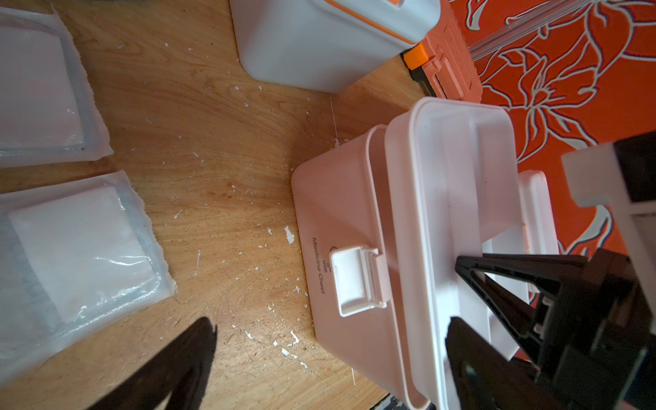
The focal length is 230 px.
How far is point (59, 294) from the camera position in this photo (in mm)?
147

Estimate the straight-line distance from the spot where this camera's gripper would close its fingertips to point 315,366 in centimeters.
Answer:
21.7

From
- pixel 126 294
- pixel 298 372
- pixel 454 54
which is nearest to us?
pixel 126 294

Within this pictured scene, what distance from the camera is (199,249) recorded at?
20.4 cm

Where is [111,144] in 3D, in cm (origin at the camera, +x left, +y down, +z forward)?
(16.8, -3.8, 17.5)

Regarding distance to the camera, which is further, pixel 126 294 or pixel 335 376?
pixel 335 376

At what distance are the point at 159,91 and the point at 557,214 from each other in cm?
84.6

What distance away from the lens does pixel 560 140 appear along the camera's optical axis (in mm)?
594

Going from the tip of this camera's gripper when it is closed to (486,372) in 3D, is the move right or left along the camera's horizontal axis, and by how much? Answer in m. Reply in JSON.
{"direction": "right", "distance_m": 0.048}

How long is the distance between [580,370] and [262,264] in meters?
0.24

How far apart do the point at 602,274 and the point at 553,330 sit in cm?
4.1

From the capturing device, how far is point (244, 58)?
0.773 ft

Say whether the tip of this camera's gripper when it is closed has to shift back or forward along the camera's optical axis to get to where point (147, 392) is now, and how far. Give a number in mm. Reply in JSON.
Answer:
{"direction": "back", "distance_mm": 32}

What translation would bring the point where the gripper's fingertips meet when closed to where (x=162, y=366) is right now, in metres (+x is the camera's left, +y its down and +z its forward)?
(0.051, -0.003, -0.027)

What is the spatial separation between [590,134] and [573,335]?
672 millimetres

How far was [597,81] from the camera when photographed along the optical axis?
544 millimetres

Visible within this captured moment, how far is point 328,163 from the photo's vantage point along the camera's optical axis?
0.706 feet

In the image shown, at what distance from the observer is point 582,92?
565 mm

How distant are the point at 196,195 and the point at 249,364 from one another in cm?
15.9

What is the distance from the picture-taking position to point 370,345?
0.624 ft

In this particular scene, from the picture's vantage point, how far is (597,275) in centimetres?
13.4

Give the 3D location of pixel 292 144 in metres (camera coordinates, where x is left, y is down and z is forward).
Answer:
(0.047, -0.062, 0.279)

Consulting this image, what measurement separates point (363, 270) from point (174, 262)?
156 millimetres

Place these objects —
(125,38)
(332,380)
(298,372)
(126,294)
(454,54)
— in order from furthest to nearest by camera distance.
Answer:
(454,54) > (332,380) > (298,372) > (125,38) > (126,294)

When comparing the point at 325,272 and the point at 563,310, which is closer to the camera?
the point at 563,310

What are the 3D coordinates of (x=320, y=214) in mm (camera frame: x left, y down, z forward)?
(11, 15, 229)

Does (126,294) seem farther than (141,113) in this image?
No
